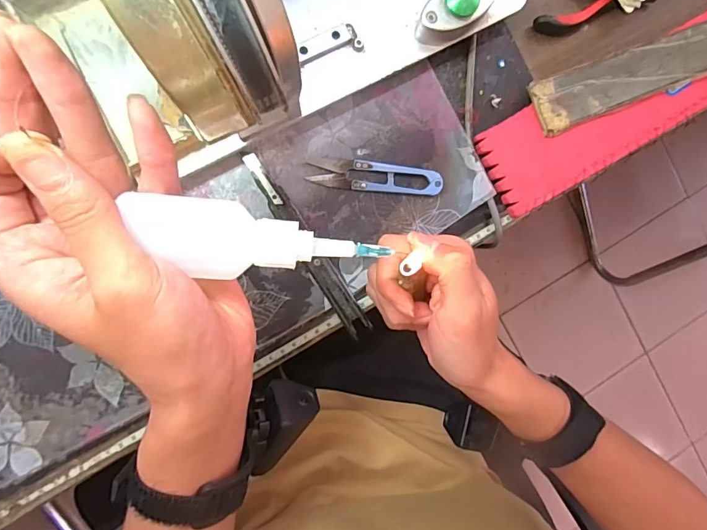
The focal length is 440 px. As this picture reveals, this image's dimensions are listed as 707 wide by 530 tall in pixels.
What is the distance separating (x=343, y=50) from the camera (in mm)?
310

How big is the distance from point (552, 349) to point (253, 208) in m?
0.967

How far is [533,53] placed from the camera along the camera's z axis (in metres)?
0.338

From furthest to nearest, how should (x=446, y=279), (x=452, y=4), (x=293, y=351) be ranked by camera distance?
(x=293, y=351) > (x=452, y=4) > (x=446, y=279)

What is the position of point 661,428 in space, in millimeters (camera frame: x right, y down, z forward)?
(825, 434, 1093)

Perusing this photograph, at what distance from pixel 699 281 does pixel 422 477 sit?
38.94 inches

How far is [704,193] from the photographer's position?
977 mm

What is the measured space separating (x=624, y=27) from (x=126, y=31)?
380 millimetres

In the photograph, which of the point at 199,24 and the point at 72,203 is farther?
the point at 72,203

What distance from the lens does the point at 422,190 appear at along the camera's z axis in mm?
336

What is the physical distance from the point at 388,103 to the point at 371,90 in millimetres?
16

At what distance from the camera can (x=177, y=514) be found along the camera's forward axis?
9.53 inches

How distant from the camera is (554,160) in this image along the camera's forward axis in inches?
13.13

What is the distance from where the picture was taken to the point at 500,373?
257 mm

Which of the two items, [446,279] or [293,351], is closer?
[446,279]

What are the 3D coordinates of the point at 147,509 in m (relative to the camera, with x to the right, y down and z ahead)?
(-0.102, 0.123, 0.241)

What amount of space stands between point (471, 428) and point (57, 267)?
274mm

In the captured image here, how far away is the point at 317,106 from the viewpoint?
0.311 meters

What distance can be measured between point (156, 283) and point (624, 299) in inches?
45.57

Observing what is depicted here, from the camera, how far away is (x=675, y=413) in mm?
1082

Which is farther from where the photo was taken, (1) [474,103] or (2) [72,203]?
(1) [474,103]

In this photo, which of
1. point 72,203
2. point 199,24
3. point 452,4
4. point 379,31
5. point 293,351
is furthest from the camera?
point 293,351

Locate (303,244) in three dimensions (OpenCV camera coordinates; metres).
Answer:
(-0.021, -0.009, 0.201)
